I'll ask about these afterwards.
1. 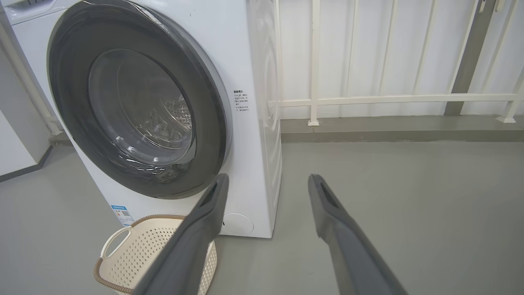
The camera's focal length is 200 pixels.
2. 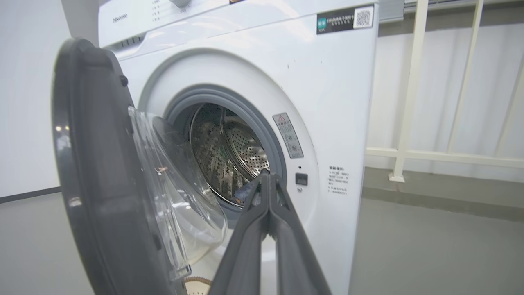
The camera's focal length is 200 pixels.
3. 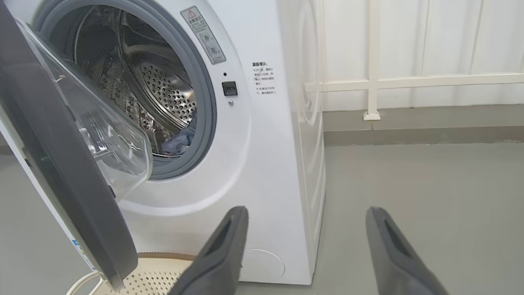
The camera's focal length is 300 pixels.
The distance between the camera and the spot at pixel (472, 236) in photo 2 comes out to 28.4 inches.
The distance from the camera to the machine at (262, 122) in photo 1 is 18.8 inches.
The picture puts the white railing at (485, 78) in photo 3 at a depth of 40.9 inches.
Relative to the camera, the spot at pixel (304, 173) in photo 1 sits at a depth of 37.3 inches.
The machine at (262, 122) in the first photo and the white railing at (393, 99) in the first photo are 39.7 inches apart.
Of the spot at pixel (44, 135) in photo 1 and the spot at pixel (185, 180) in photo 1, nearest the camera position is the spot at pixel (185, 180) in photo 1.
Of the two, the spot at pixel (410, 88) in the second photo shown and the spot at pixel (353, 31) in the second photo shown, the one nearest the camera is the spot at pixel (353, 31) in the second photo shown.
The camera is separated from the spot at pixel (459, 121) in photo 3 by 43.0 inches.
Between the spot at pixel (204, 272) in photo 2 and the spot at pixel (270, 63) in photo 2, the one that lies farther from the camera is the spot at pixel (204, 272) in photo 2.
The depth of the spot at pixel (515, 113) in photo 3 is 42.4 inches.
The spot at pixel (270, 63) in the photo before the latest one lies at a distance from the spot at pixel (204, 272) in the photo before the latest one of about 21.7 inches.
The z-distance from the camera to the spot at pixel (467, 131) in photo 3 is 41.7 inches.
